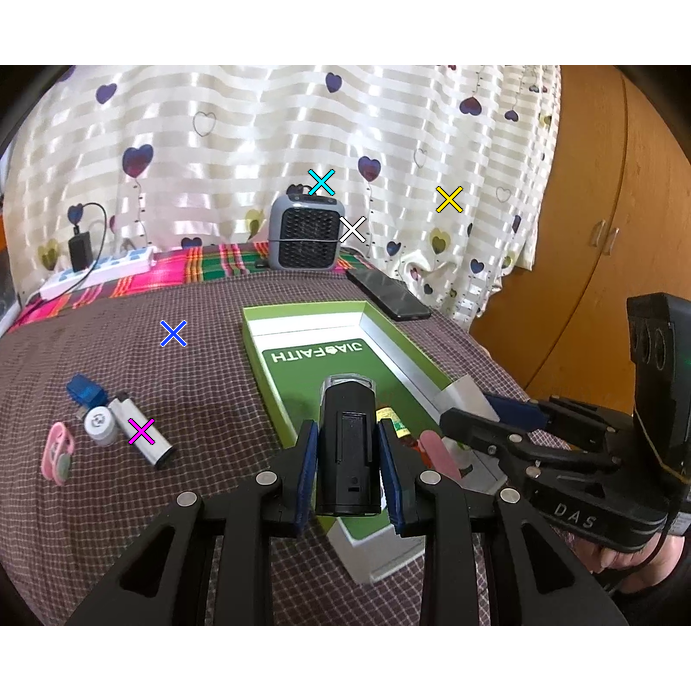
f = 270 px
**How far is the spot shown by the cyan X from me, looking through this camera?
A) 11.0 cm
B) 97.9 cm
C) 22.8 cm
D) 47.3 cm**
D) 47.3 cm

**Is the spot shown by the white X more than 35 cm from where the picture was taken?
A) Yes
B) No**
A) Yes

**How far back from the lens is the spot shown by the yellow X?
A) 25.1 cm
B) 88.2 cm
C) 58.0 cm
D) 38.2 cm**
C) 58.0 cm

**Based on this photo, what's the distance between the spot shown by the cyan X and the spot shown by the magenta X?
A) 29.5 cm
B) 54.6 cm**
B) 54.6 cm

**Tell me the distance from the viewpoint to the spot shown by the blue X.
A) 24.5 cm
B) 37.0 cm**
A) 24.5 cm

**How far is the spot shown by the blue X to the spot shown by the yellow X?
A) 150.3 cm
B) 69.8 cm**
B) 69.8 cm

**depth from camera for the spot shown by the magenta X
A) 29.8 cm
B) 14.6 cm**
B) 14.6 cm

